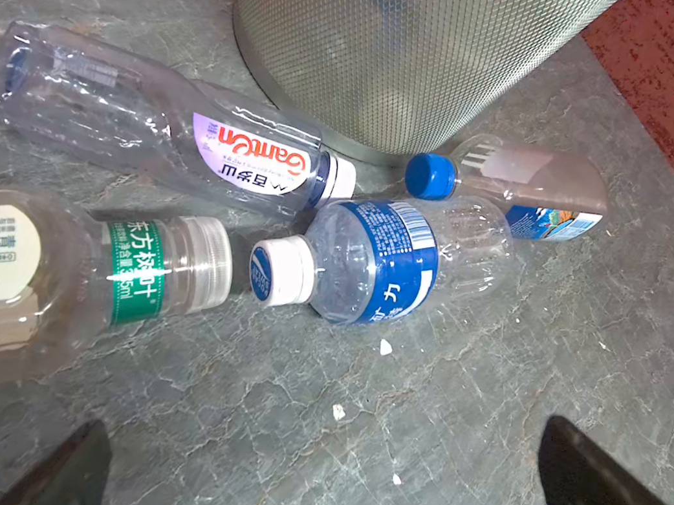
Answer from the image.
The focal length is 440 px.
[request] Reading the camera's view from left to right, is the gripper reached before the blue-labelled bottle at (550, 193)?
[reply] yes
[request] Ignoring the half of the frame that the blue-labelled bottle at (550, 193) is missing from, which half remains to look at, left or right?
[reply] right
